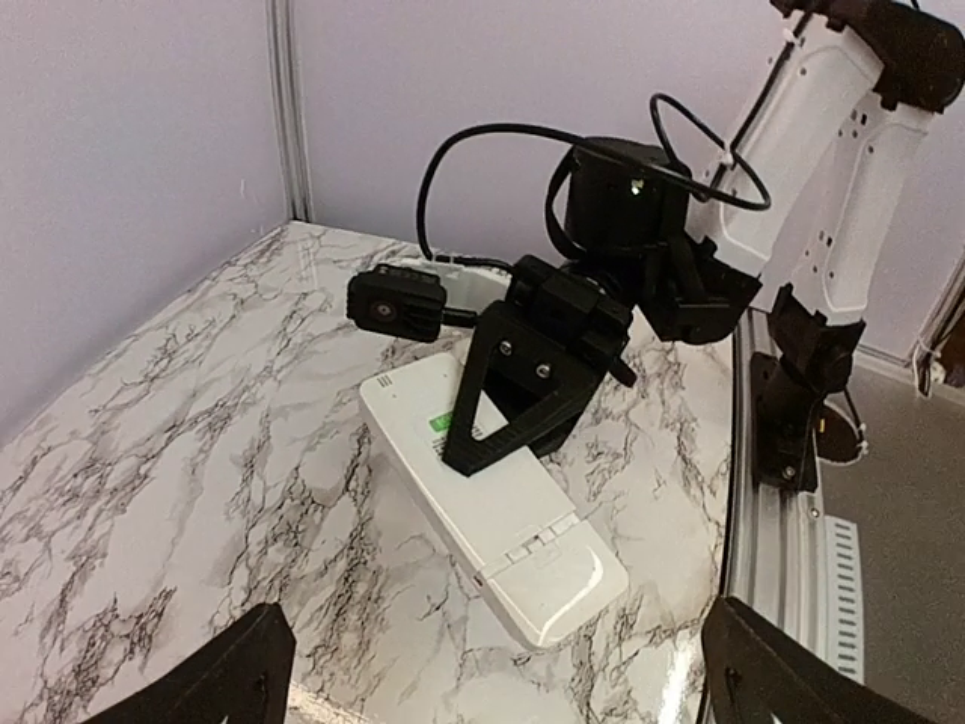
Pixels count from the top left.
Measured from the fingertips, the small green label is 137 millimeters away.
